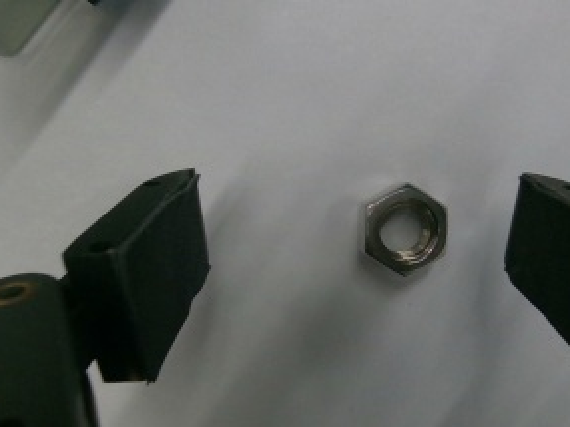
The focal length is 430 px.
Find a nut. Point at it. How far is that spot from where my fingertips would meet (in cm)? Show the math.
Where the fingertips would meet: at (352, 220), depth ≈ 10.8 cm
Nut: at (405, 198), depth ≈ 10.4 cm
Ahead = object depth - fingertip depth = 10.4 - 10.8 = -0.4 cm
Right of the fingertips ≈ 1.3 cm
Down from the fingertips ≈ -0.5 cm
Distance = sqrt(ahead^2 + right^2 + down^2) = sqrt((-0.4)^2 + 1.3^2 + (-0.5)^2) = 1.4 cm
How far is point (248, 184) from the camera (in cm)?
11.4
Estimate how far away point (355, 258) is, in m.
0.117
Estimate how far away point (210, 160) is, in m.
0.112
